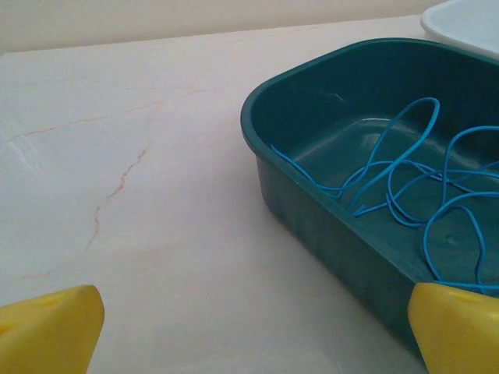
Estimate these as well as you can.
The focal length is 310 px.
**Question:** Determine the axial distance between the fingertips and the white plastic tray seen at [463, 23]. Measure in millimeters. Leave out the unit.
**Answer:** 243

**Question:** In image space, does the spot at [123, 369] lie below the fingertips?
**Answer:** Yes

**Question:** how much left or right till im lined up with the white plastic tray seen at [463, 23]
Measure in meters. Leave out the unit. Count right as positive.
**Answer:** +0.189

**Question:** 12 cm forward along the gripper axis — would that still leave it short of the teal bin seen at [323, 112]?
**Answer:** Yes

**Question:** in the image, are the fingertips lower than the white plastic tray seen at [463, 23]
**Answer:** Yes

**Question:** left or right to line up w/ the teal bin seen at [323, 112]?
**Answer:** right

